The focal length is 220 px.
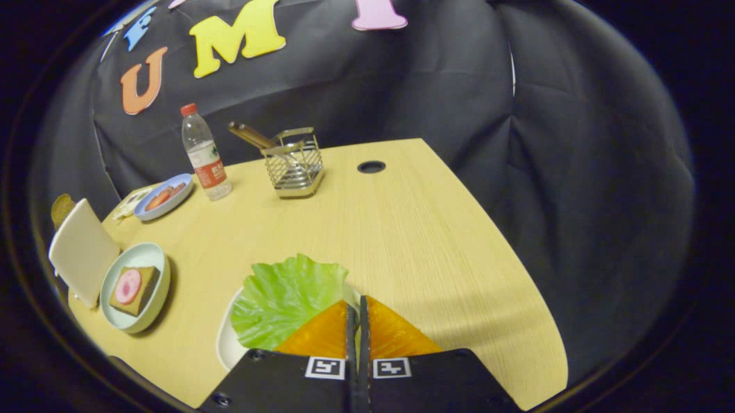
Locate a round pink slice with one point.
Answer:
[127,286]

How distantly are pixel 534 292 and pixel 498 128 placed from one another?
678 mm

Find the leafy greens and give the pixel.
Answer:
[286, 297]

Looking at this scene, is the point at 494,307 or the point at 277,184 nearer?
the point at 494,307

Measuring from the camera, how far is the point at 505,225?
719mm

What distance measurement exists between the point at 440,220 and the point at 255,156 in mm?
660

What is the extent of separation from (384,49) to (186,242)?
0.75 meters

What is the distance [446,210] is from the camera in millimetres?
297

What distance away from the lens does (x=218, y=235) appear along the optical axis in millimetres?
299

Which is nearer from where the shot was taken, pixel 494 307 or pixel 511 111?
pixel 494 307

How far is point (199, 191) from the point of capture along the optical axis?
0.46 metres

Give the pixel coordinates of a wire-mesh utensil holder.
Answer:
(295, 168)

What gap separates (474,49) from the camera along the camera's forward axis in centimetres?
46.9

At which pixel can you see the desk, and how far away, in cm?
(411, 238), 26.1 cm

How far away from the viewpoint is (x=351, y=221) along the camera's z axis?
30.6cm

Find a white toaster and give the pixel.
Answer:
(82, 250)

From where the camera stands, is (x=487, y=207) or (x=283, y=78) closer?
(x=283, y=78)

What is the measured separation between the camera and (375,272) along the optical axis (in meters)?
0.22

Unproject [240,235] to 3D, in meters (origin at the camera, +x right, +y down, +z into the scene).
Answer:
(-0.191, 0.051, 0.297)

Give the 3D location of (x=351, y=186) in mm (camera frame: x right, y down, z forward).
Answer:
(-27, -40, 389)

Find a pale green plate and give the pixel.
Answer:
(154,262)

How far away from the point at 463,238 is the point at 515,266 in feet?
0.25

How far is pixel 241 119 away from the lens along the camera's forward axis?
0.60m
